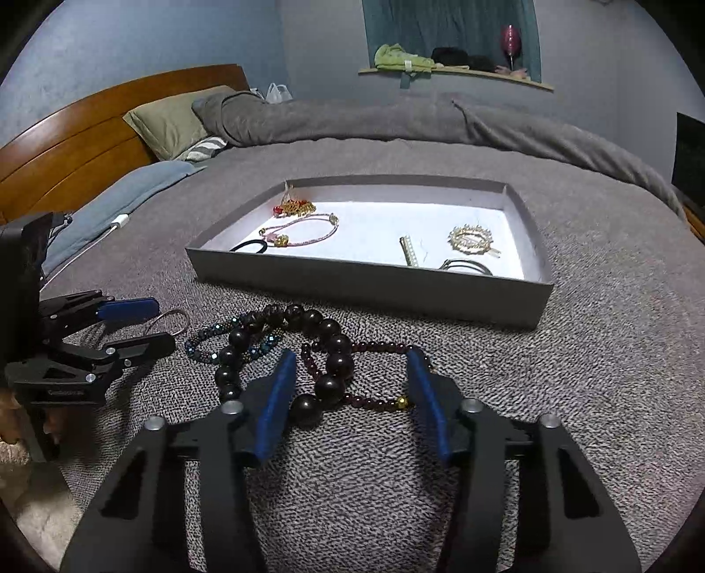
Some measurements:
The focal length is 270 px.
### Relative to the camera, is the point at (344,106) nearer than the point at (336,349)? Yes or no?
no

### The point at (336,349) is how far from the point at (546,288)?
approx. 4.9 in

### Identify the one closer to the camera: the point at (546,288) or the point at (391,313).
the point at (546,288)

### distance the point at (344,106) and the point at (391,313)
approx. 34.5 in

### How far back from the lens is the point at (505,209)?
approx. 10.3 in

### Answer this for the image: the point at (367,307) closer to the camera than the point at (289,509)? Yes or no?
no

